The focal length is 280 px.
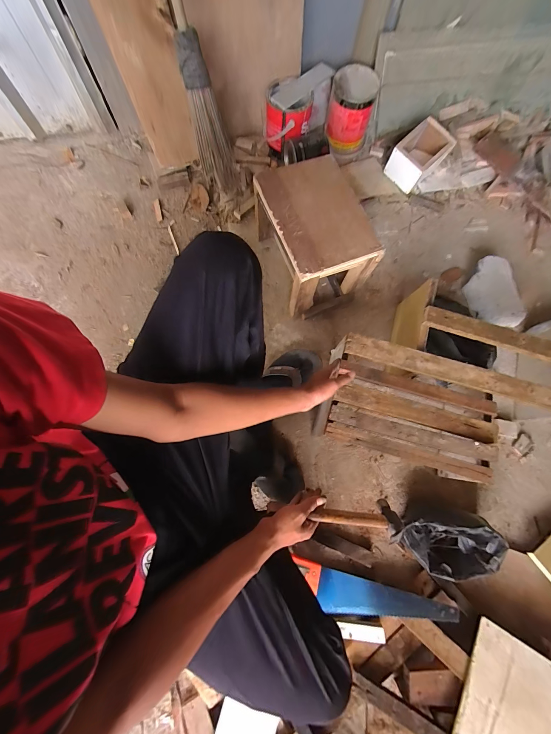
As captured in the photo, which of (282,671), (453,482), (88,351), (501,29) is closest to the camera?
(88,351)

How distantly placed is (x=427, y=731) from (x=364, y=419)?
2.005 ft

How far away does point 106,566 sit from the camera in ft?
0.931

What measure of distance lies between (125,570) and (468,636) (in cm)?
74.8

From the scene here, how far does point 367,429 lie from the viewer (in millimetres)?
602

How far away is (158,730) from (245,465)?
23.75 inches

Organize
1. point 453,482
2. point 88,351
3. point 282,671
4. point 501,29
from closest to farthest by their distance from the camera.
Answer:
1. point 88,351
2. point 282,671
3. point 453,482
4. point 501,29

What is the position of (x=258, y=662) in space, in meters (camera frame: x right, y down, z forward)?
(-0.026, 0.463, 0.438)

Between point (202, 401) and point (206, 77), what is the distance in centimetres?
89.9

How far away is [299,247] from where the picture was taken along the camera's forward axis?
2.151 feet

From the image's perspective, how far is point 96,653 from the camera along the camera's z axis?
0.805ft

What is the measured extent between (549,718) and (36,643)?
3.004 ft

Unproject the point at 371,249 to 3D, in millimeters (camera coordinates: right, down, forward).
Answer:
(227, -278, 657)

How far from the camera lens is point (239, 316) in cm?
42.5

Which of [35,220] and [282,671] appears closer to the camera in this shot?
[282,671]

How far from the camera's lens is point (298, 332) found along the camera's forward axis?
0.835 m

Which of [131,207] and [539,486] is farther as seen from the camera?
[131,207]

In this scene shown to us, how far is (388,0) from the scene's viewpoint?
837 mm

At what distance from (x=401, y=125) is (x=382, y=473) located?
3.955 ft

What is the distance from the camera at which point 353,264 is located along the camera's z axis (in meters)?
0.667

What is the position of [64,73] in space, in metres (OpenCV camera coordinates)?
(-0.681, -0.951, 0.903)

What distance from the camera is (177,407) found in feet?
1.236

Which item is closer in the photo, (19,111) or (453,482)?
(453,482)
